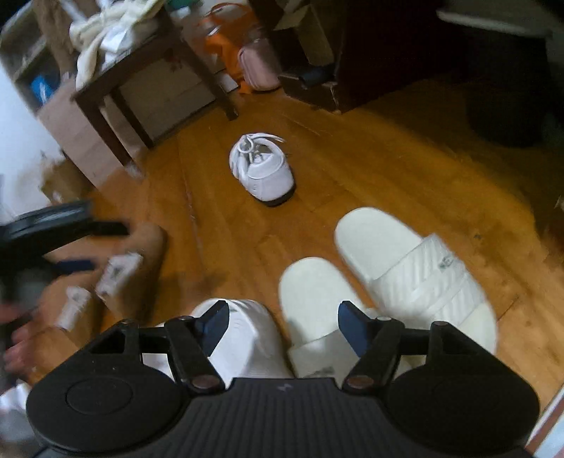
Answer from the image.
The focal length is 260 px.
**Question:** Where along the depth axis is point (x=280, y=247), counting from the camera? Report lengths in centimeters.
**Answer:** 40.6

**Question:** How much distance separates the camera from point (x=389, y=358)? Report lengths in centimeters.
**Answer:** 6.5

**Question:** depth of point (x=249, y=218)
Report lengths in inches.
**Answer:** 18.9

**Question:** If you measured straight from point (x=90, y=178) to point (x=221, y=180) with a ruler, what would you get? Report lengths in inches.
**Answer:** 42.4

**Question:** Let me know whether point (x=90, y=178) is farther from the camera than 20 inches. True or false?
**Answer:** true

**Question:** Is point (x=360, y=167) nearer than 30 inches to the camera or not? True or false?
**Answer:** true

